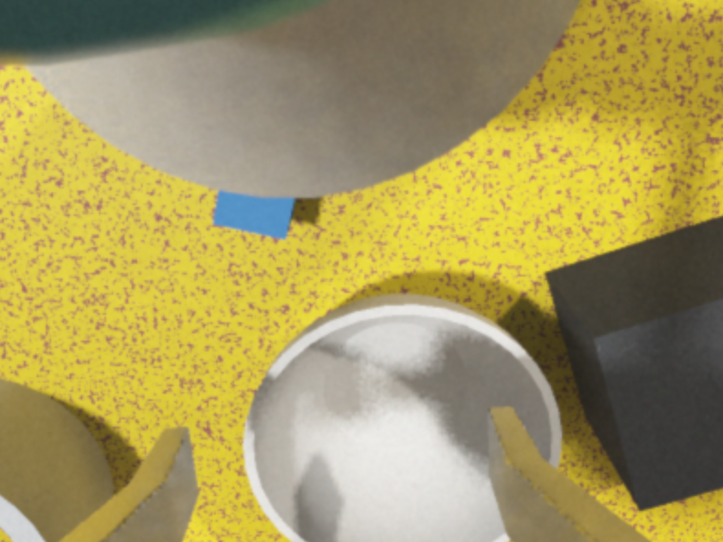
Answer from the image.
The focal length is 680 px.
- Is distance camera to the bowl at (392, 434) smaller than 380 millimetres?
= Yes
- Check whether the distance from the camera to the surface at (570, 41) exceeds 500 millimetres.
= No
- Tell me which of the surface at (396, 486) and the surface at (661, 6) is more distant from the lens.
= surface at (396, 486)
